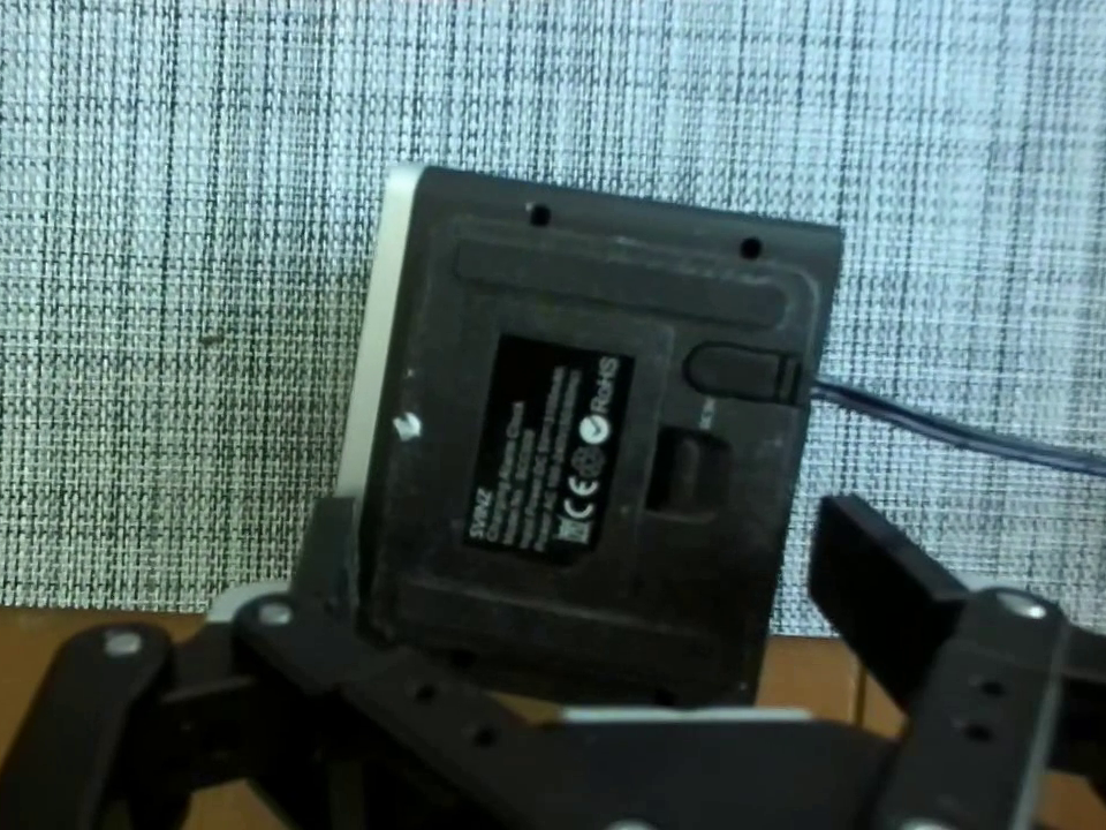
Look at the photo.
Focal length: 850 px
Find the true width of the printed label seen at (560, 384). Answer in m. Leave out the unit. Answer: 0.024
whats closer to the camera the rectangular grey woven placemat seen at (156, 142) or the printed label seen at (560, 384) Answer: printed label
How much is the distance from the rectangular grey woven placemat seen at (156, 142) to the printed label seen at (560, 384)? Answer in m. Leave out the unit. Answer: 0.122
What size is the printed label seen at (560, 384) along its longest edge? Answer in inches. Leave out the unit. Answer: 1.5
